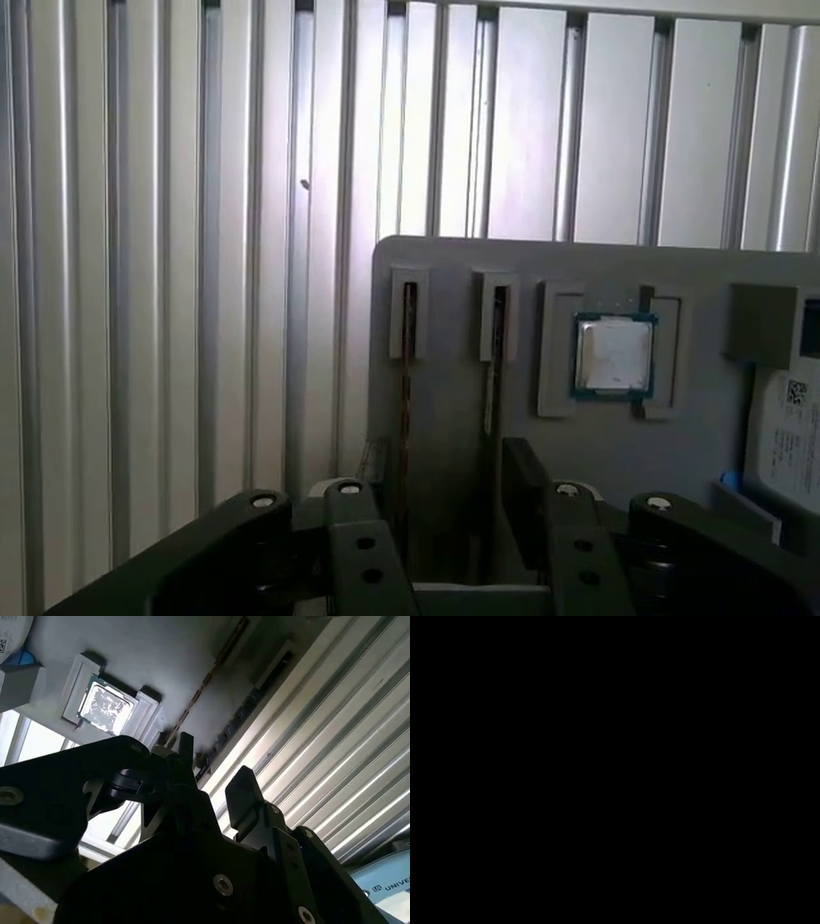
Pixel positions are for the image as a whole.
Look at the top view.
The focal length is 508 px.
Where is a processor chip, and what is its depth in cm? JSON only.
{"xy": [615, 356], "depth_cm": 21.4}
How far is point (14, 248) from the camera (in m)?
0.222
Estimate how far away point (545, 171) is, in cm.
22.5
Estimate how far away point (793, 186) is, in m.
0.229
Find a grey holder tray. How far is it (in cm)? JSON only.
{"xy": [692, 263], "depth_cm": 22.3}
